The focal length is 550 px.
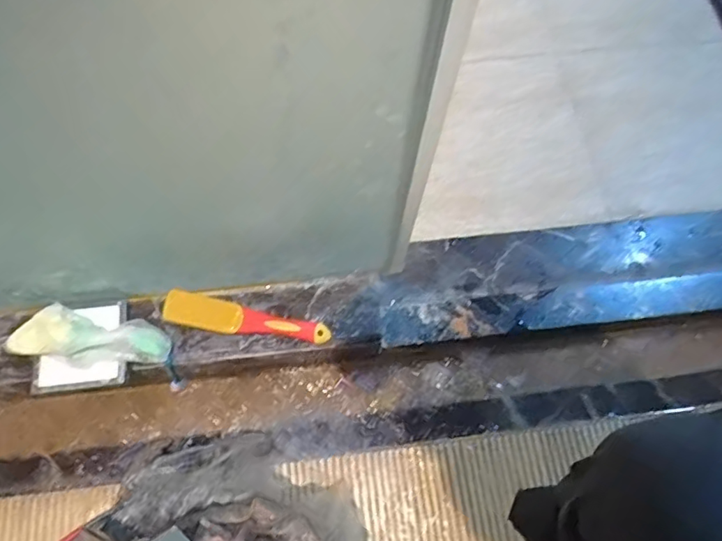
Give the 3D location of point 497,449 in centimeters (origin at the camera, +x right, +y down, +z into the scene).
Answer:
(15.6, 20.4, 62.5)

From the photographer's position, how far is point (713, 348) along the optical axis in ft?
2.16

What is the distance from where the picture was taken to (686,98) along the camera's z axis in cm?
68.7

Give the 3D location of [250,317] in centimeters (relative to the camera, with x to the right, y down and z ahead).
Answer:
(-11.1, 4.8, 55.7)

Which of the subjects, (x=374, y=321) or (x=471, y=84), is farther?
(x=471, y=84)

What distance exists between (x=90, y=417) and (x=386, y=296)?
0.37 m

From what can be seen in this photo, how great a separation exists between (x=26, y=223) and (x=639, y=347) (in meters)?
0.67

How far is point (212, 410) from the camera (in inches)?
25.11

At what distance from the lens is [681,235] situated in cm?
67.5

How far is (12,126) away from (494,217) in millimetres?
536

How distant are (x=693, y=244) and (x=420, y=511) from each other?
1.495 ft

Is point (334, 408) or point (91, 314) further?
point (334, 408)

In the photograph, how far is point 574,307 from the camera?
2.107 ft

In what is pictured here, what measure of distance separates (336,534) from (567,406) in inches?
12.46

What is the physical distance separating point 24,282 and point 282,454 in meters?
0.32

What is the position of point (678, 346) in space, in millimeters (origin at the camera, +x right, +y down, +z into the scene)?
(380, 91, 656)

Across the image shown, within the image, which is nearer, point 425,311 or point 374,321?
point 374,321

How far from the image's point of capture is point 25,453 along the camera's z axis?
61.7 centimetres

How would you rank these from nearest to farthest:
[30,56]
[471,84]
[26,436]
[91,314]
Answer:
[30,56] → [91,314] → [26,436] → [471,84]

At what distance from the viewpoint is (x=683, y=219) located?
2.243ft

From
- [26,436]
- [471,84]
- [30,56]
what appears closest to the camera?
[30,56]

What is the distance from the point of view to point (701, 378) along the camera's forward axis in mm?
652

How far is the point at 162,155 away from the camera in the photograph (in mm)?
472
